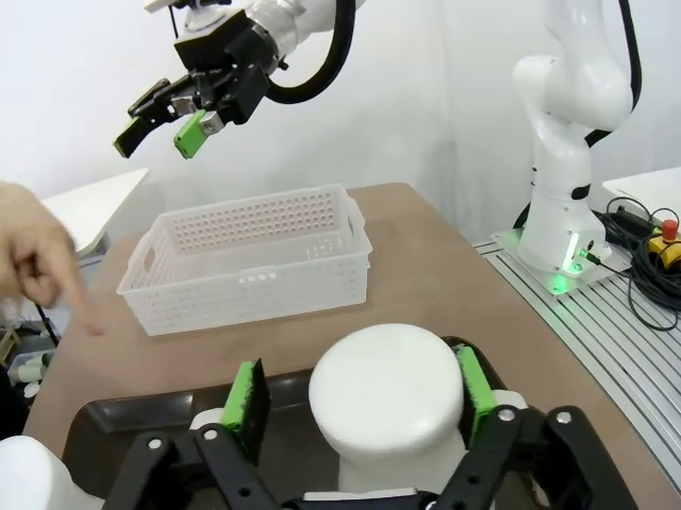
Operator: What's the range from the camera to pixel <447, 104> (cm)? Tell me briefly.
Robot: In this image, the depth of pixel <447, 104> is roughly 147.1 cm.
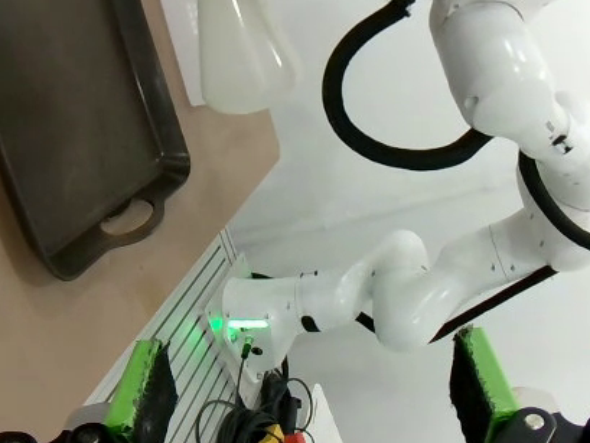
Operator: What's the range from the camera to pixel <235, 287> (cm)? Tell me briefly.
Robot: In this image, the depth of pixel <235, 287> is roughly 103.8 cm.
